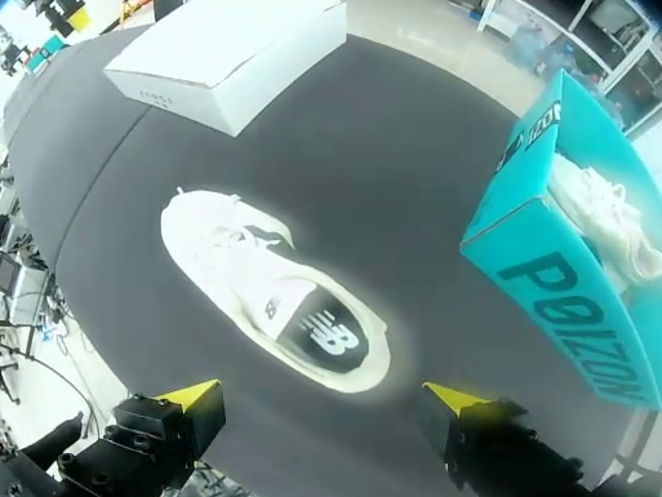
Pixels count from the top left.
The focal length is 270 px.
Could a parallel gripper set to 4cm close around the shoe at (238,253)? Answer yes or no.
no
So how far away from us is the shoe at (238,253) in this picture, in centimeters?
21.9cm
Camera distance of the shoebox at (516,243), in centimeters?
19.9cm
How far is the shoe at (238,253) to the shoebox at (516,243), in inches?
9.7in
